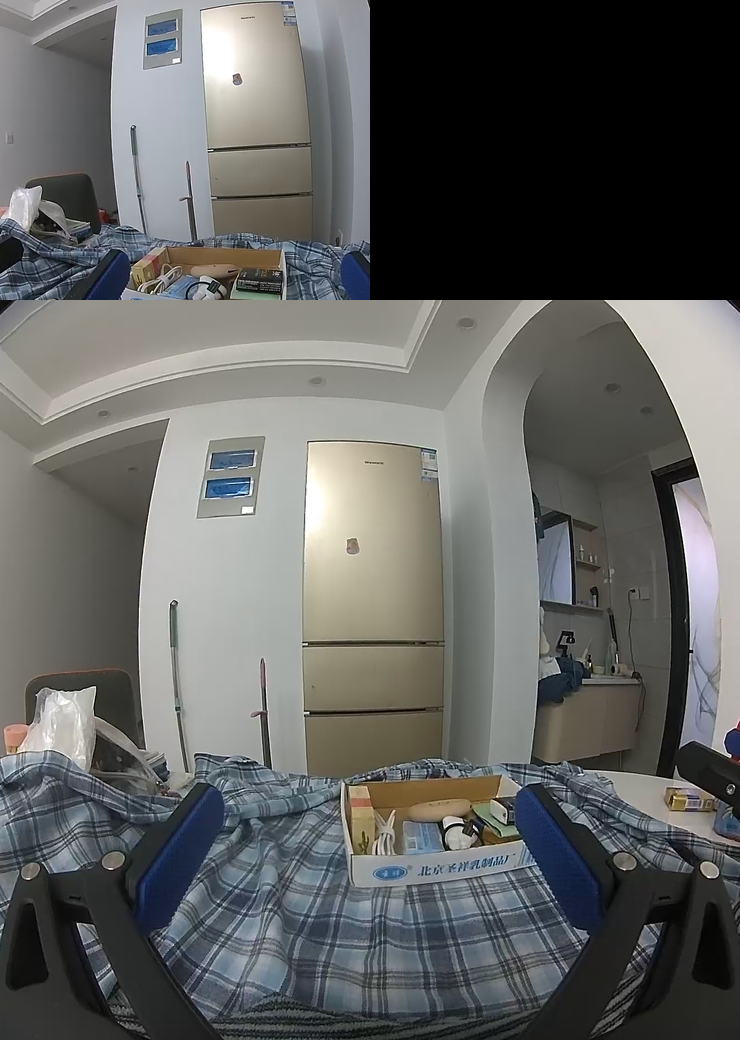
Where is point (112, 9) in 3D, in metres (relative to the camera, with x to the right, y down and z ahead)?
(-0.785, -1.409, 2.151)

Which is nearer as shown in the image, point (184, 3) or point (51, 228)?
point (51, 228)

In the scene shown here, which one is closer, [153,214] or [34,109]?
[153,214]

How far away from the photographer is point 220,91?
1246 millimetres

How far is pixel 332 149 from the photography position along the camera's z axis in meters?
1.494

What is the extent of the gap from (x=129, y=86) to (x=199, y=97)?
61.1 centimetres

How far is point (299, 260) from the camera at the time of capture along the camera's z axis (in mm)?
384

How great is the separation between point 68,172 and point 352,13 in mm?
3309

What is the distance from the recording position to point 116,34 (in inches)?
80.65

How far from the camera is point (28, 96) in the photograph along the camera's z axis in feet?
8.162

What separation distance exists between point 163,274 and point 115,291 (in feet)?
1.064

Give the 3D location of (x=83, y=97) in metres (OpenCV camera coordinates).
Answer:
(-1.501, -0.790, 3.391)

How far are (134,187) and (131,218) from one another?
0.267 meters

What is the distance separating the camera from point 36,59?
2571 mm

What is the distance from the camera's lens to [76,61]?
3.268 meters

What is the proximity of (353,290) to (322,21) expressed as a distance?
75.31 inches

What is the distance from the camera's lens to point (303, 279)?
336mm

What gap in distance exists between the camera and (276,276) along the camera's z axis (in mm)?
292

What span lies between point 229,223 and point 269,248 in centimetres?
80.7

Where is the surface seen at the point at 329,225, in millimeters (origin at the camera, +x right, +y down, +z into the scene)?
(1036, 539, 1524)

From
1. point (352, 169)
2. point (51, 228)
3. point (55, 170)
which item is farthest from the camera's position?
point (55, 170)

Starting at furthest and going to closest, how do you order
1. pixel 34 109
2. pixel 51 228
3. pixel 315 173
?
pixel 34 109 > pixel 315 173 > pixel 51 228

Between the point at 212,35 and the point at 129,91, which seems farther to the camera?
the point at 129,91
